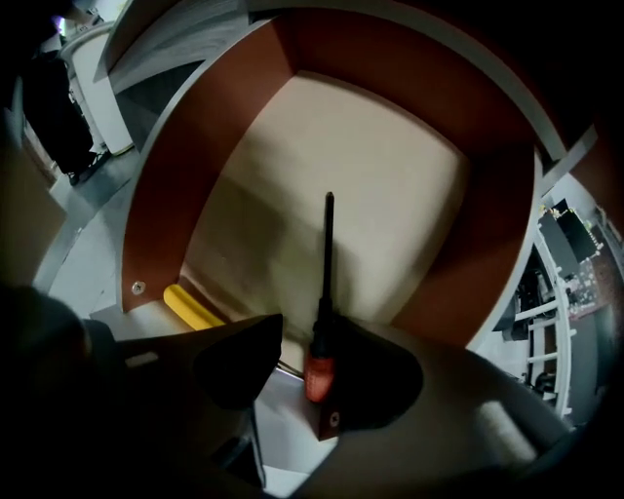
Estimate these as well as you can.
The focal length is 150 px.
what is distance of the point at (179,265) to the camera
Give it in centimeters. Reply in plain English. The distance from the camera to the point at (179,265) is 10.6 cm.
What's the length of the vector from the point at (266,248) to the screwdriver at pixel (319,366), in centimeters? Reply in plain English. The estimated distance from the screwdriver at pixel (319,366) to the point at (266,248) is 10.0 cm.
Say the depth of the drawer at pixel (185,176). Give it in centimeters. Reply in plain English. The estimated depth of the drawer at pixel (185,176) from the camera is 7.4 cm.
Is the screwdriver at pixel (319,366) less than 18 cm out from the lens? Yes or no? Yes.
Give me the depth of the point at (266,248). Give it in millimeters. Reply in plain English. From the viewpoint of this photo, the point at (266,248) is 101 mm away.
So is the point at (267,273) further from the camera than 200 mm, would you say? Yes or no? No.
